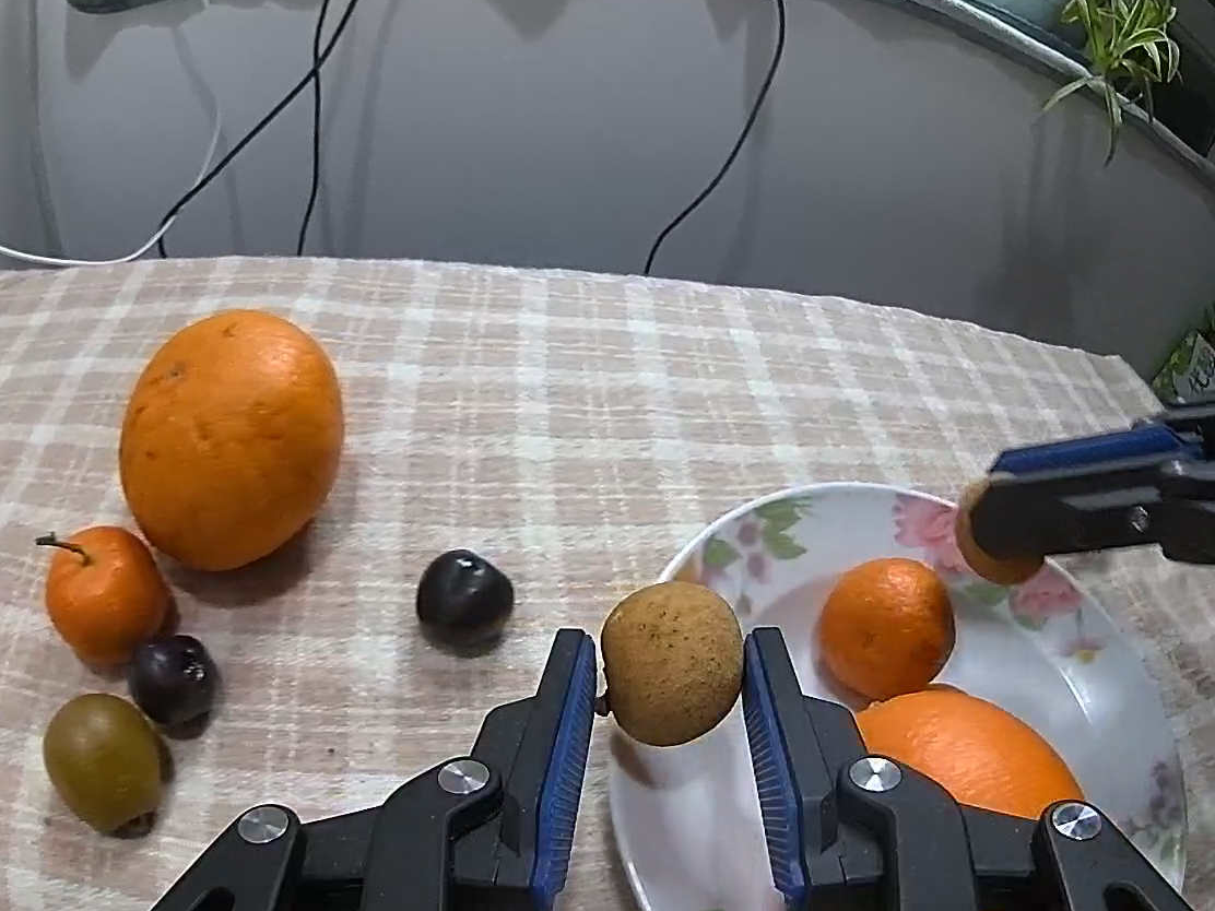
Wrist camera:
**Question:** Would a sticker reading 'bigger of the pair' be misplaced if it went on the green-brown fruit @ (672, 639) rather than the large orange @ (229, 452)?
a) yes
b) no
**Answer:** a)

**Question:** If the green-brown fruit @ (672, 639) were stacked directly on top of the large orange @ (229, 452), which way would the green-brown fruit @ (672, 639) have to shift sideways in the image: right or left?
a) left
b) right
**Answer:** a)

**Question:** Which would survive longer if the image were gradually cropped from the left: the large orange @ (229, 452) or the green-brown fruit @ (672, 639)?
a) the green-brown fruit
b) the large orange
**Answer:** a)

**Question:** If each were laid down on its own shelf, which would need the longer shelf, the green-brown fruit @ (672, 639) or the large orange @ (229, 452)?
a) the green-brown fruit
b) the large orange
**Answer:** b)

